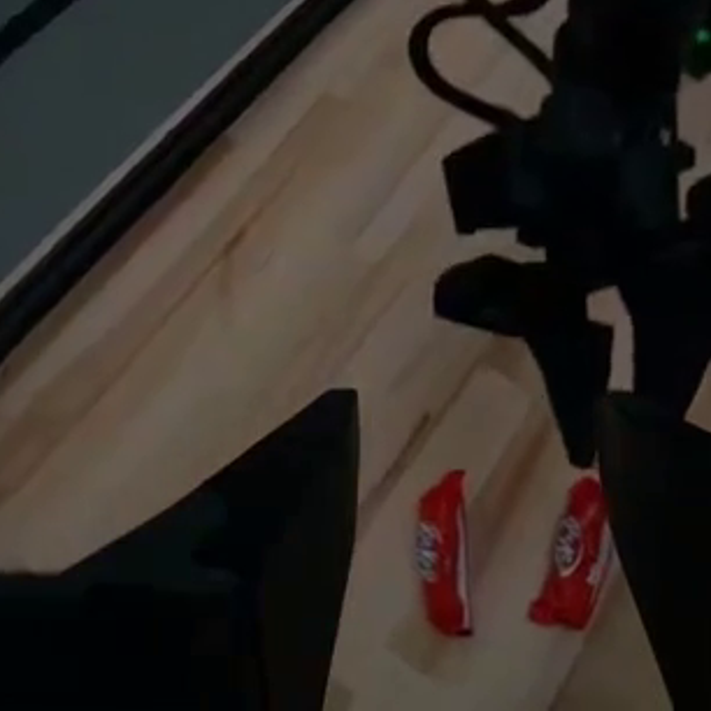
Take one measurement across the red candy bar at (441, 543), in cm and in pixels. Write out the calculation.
True size ≈ 8.3 cm
Edges: (438, 485), (446, 633)
Size in the image = sqrt((446 - 438)^2 + (633 - 485)^2) = 148 px
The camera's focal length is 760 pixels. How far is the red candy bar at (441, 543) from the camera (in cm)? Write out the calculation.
Depth = focal length * true size / size in the image = 760 * 8.3 / 148 = 42.6 cm
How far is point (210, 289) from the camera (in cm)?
50.7
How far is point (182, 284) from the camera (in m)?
0.507
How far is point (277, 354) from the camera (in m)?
0.490
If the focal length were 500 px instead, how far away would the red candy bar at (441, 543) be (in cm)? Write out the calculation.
Depth = focal length * true size / size in the image = 500 * 8.3 / 148 = 28.0 cm
